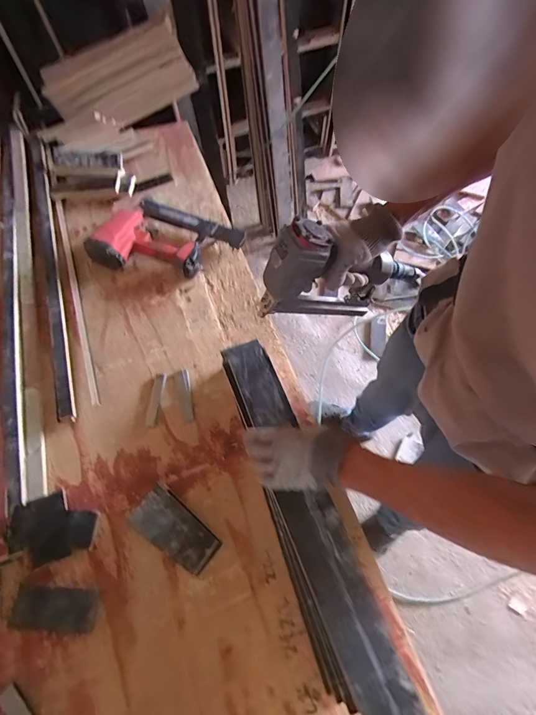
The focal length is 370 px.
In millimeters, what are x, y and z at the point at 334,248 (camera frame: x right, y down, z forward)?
(87, -144, 481)

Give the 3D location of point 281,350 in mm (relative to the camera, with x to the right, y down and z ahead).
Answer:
(32, -16, 829)

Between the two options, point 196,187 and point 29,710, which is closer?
point 29,710

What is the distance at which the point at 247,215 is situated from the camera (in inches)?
82.67

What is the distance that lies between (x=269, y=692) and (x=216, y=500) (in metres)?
0.30

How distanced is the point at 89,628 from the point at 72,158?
1178 mm

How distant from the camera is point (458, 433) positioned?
44.4 centimetres

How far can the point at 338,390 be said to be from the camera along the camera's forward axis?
1.50 metres

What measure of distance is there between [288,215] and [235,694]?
1914 mm

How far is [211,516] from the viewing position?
0.67 meters

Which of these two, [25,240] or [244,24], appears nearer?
[25,240]

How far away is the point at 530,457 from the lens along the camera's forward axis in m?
0.39

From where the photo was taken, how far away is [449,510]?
349 millimetres

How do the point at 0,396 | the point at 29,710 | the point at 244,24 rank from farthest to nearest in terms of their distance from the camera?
the point at 244,24 → the point at 0,396 → the point at 29,710

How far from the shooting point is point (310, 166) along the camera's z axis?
2.00 m

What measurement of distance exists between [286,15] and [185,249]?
69.5cm

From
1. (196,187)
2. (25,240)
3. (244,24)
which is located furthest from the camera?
(244,24)

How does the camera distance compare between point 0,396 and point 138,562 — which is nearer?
point 138,562

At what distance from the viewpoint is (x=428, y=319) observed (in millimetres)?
480

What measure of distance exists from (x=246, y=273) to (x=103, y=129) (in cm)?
68.1

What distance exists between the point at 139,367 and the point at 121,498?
10.67 inches

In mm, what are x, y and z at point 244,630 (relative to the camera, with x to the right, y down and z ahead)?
(-38, 446, 597)

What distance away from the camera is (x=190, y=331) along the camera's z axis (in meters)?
0.85
